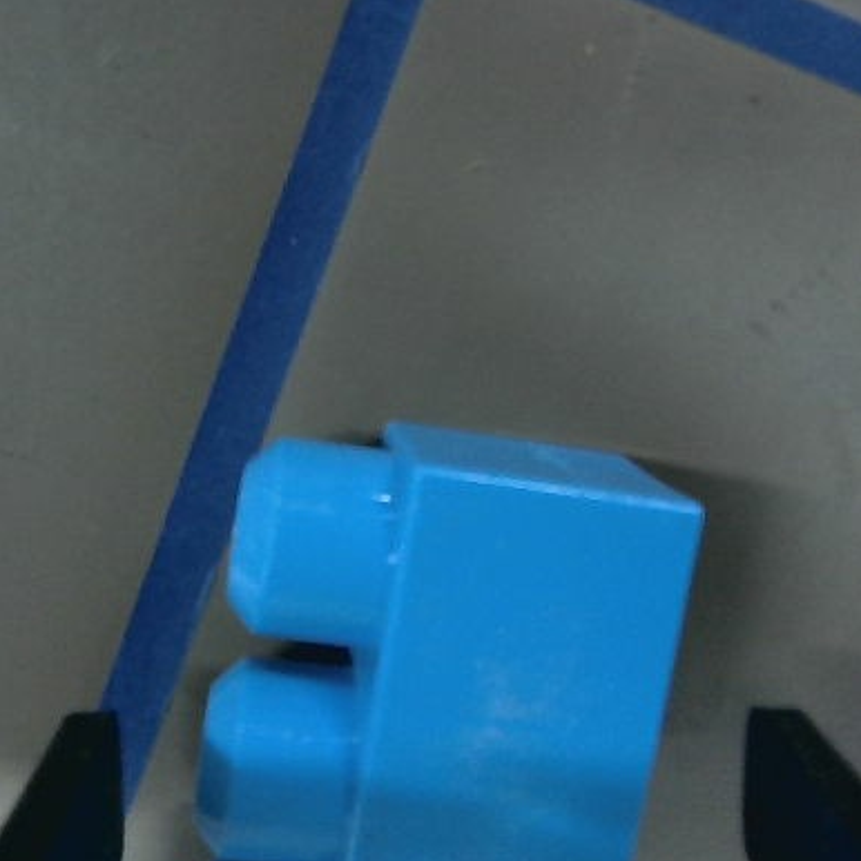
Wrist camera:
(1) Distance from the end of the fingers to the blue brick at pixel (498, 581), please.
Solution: 44 mm, roughly.
